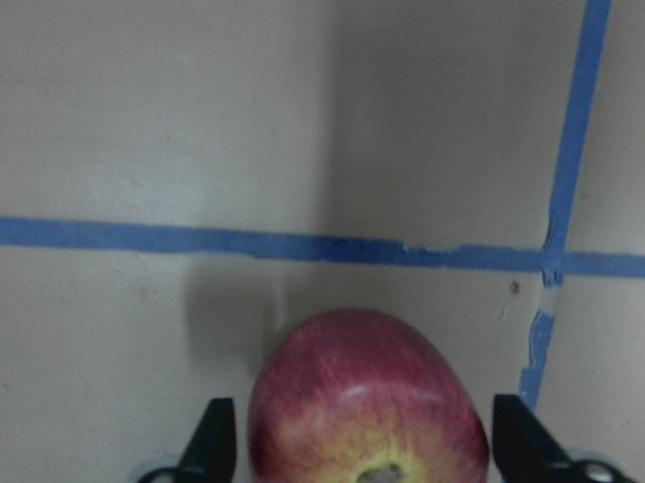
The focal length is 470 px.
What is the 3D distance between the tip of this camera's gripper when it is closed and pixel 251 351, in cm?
4.8

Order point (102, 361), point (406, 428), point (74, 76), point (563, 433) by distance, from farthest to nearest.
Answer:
point (563, 433), point (102, 361), point (74, 76), point (406, 428)

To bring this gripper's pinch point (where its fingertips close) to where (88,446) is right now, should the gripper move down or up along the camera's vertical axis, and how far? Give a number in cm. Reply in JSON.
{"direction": "down", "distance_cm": 2.1}

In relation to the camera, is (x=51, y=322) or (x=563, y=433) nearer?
(x=51, y=322)

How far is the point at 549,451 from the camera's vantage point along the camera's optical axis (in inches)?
4.45

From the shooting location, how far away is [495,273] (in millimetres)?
186

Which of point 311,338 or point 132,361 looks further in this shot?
point 132,361

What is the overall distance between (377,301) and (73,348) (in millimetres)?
115

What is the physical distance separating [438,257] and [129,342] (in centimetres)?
12.1

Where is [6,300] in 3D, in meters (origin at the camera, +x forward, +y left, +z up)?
(0.164, 0.112, -0.020)

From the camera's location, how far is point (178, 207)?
0.541 feet

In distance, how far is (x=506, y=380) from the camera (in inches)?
7.81

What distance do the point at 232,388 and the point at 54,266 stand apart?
7.9 cm

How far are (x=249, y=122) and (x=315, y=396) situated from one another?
93 mm

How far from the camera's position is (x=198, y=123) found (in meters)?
0.159

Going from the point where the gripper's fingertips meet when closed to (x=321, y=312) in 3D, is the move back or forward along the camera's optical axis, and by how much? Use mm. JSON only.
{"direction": "forward", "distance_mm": 20}

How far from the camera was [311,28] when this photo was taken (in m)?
0.157

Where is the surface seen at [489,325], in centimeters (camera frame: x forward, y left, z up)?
(19.1, -6.7, -3.4)

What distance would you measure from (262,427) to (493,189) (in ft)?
0.389

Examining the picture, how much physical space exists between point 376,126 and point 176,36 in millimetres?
73

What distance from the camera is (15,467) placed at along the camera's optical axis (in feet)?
0.586

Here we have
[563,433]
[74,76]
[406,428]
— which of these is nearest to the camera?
[406,428]

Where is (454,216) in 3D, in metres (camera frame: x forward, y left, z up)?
(0.179, -0.049, 0.010)

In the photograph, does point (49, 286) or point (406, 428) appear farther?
point (49, 286)

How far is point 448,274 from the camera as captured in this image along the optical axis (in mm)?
184

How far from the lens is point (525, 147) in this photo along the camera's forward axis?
0.176 m

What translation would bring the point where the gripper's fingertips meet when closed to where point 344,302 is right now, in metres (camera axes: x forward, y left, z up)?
(0.021, 0.005, 0.035)
